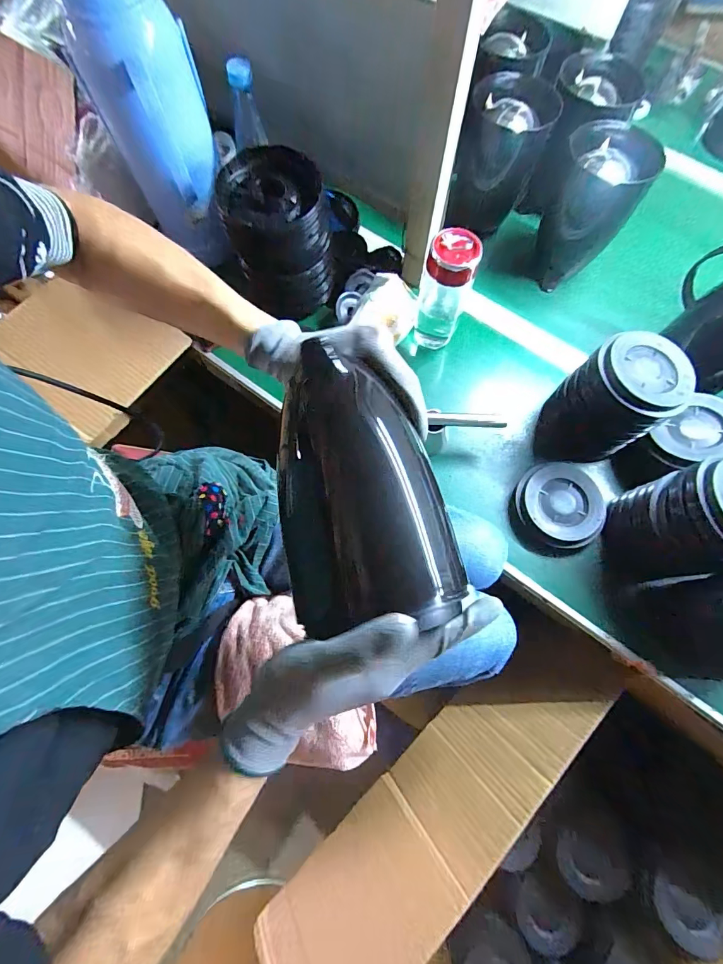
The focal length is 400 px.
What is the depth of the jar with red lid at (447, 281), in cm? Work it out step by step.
Edges: (465, 229), (422, 348)
True size ≈ 18.4 cm
Size in pixels = √((465 − 422)² + (348 − 229)²) = 127 px
Depth = focal length × true size / size in pixels = 400 × 18.4 / 127 = 58.0 cm
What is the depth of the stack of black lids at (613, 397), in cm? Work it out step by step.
Edges: (532, 453), (685, 355)
True size ≈ 24.9 cm
Size in pixels = √((685 − 532)² + (453 − 355)²) = 182 px
Depth = focal length × true size / size in pixels = 400 × 24.9 / 182 = 54.7 cm
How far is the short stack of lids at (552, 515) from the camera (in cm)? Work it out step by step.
Edges: (508, 509), (606, 509)
True size ≈ 14.0 cm
Size in pixels = 606 − 508 = 98 px
Depth = focal length × true size / size in pixels = 400 × 14.0 / 98 = 57.1 cm
